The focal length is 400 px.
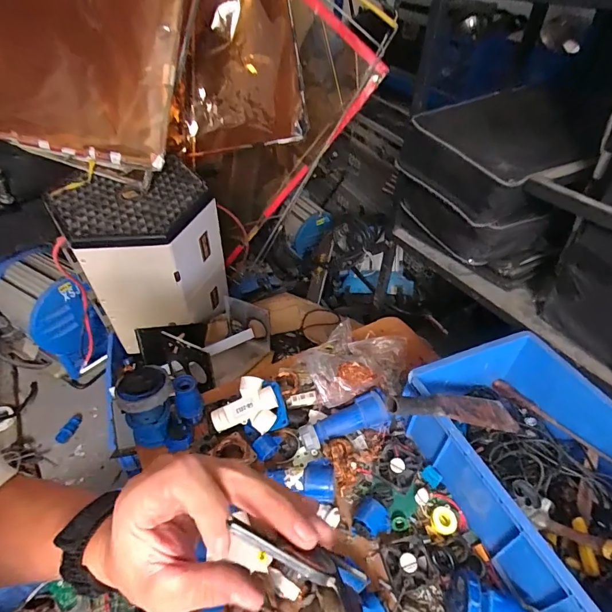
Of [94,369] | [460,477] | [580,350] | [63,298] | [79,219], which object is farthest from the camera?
[94,369]

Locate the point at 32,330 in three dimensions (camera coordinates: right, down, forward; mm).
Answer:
(-1106, 101, 1606)

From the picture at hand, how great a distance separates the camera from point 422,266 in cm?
196.0

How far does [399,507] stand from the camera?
0.791m

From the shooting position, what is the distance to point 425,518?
78.4 centimetres

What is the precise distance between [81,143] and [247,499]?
1.345m

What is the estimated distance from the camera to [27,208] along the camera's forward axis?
1348 mm

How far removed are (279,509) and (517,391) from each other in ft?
3.181

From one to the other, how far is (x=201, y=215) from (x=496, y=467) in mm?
1050

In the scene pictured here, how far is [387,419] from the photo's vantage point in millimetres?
882

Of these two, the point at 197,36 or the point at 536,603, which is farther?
the point at 197,36

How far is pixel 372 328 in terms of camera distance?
119.7cm

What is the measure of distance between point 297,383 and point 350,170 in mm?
1515

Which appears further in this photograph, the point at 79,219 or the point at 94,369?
the point at 94,369

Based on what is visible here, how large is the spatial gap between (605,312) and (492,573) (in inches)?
22.51

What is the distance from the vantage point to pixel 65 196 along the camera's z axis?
123.0 centimetres

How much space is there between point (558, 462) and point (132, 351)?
1416 mm

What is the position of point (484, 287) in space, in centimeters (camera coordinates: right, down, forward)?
(47.8, -4.8, 106.2)

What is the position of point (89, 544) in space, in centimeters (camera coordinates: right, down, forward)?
(-13.8, 15.1, 25.2)

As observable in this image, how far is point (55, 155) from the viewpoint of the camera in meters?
1.287

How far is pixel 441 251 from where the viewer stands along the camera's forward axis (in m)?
1.114

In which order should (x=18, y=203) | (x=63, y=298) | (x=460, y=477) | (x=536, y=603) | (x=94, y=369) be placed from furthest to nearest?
(x=94, y=369)
(x=63, y=298)
(x=18, y=203)
(x=460, y=477)
(x=536, y=603)

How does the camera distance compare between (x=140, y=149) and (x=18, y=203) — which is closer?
(x=140, y=149)
